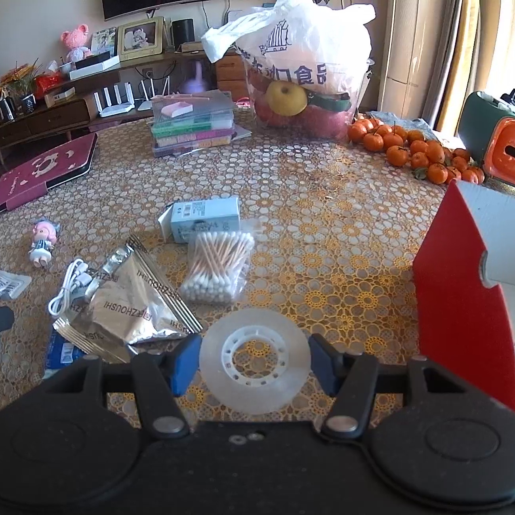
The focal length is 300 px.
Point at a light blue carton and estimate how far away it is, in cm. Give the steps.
Location: (204, 220)
Edges: (159, 225), (239, 216)
Size in pixels = √((239 - 159)² + (225 - 216)²) = 81 px
Real size ≈ 8.3 cm
Distance from the camera = focal length · real size / size in pixels = 300 · 8.3 / 81 = 30.7 cm
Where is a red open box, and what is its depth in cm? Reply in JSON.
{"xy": [469, 301], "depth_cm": 15.7}
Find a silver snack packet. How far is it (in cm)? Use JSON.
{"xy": [132, 305], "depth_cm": 21.9}
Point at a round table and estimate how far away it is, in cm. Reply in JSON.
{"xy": [342, 222], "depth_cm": 32.6}
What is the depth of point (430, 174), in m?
0.382
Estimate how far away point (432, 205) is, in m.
0.353
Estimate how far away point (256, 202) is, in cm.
35.1
